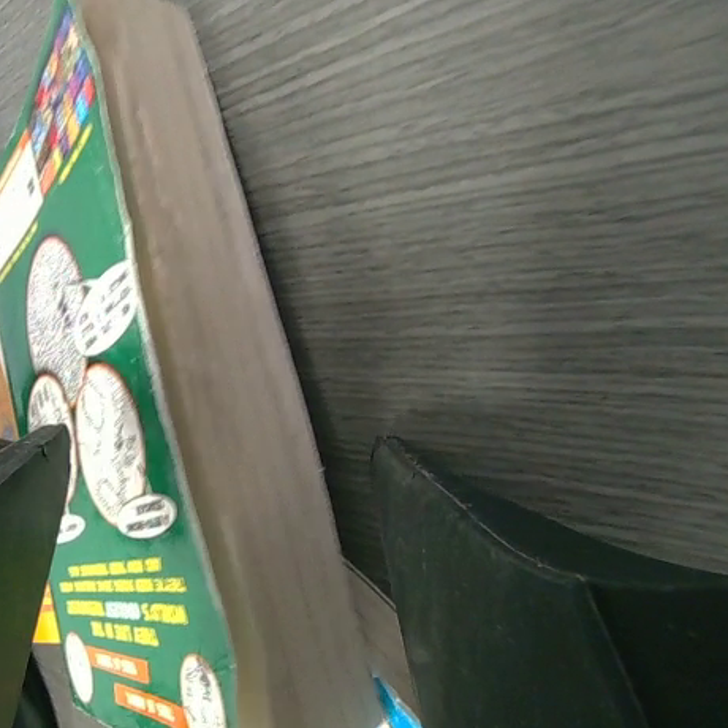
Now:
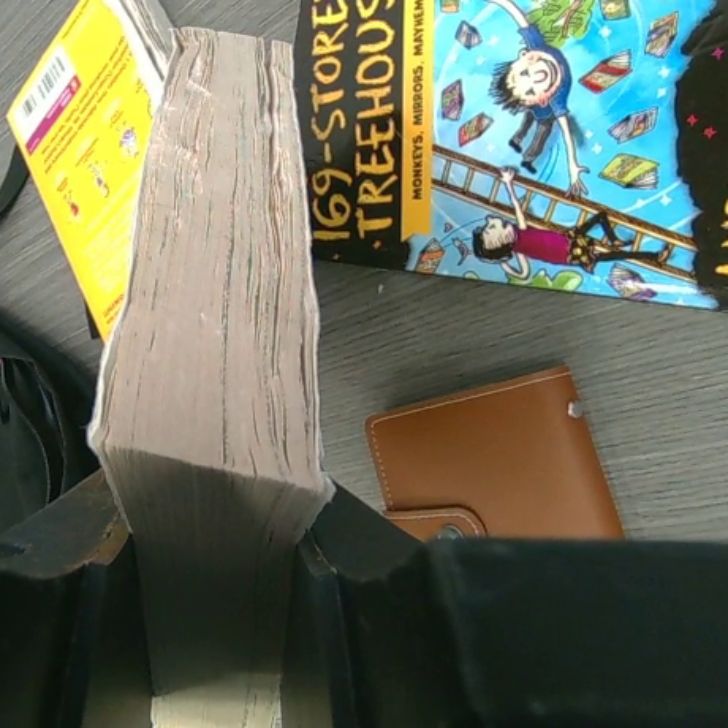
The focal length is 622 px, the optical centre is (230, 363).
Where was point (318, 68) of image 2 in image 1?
hidden
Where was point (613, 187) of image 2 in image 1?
out of view
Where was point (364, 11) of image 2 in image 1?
hidden
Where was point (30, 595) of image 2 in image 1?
on the gripper
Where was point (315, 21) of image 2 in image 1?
hidden
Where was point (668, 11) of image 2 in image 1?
out of view
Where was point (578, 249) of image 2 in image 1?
out of view
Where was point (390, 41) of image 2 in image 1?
hidden
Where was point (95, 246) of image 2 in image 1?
out of view
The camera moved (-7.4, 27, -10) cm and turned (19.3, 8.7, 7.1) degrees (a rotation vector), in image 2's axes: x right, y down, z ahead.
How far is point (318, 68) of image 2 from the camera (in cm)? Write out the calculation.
In image 1: hidden, so can't triangulate
Depth ≈ 26.2 cm
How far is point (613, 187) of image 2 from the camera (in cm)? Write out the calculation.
In image 1: out of view, so can't triangulate
Depth ≈ 20.0 cm
